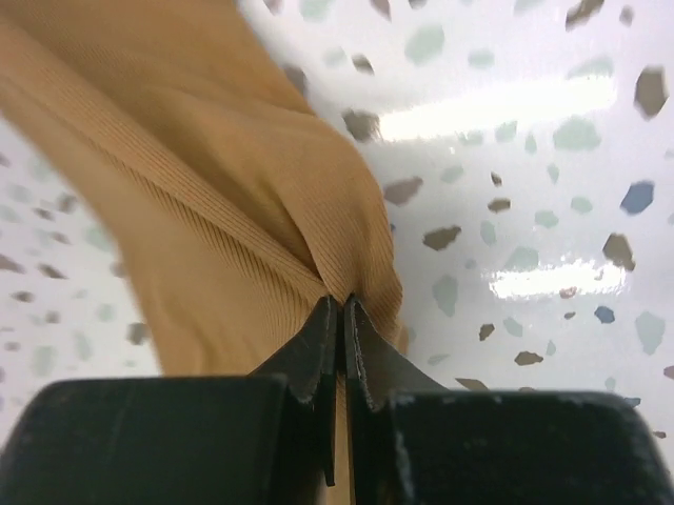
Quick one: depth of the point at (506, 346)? 212 mm
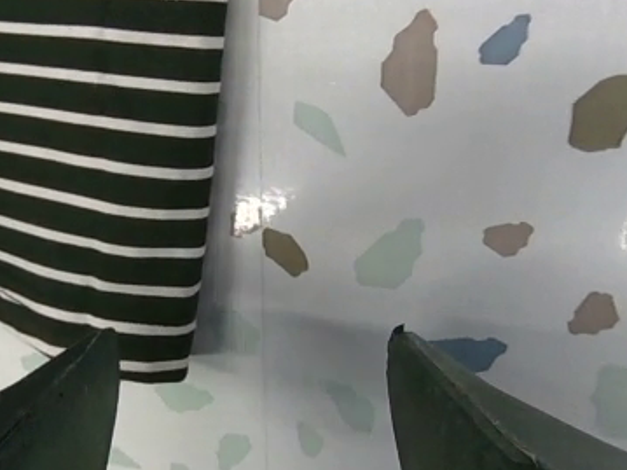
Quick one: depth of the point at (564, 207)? 147 mm
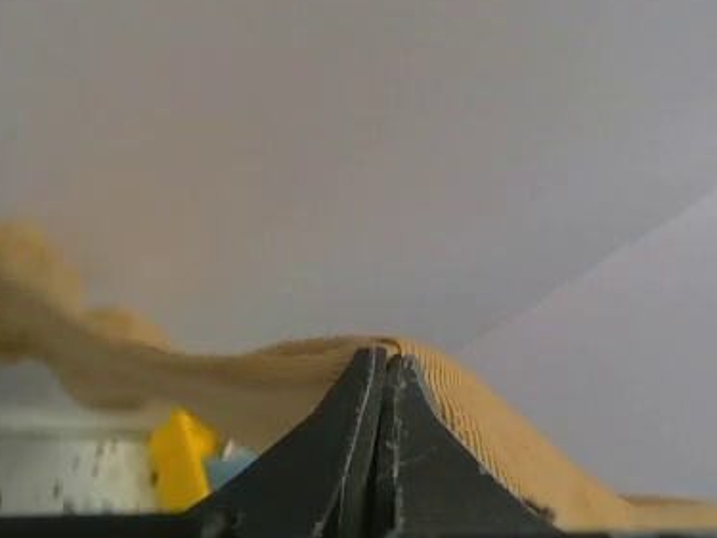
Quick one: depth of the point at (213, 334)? 733 mm
